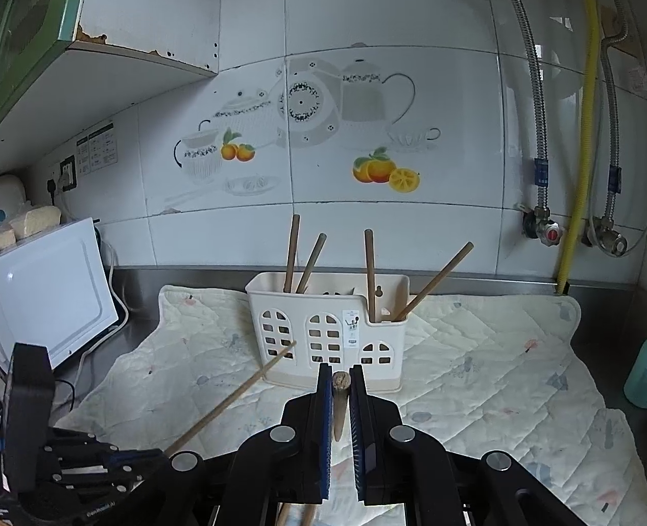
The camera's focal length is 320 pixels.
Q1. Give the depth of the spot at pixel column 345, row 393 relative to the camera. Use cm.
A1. about 12 centimeters

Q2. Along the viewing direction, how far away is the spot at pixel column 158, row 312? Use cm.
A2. about 63 centimeters

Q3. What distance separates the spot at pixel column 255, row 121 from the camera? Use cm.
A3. about 47 centimeters

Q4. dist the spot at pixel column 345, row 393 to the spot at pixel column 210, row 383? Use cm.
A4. about 36 centimeters

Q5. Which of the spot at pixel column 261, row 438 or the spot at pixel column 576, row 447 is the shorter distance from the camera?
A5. the spot at pixel column 261, row 438

